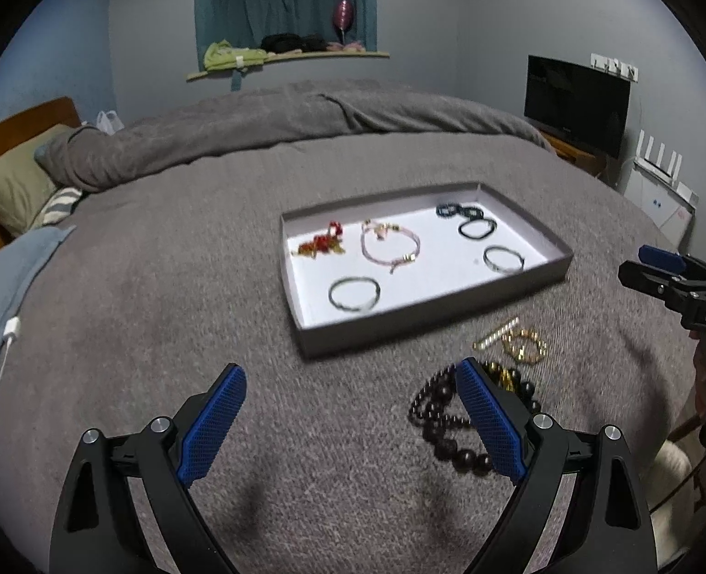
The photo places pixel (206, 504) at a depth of 11.8 cm.
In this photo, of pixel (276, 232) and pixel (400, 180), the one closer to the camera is pixel (276, 232).
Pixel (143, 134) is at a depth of 70.7 cm.
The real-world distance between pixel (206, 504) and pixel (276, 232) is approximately 31.4 cm.
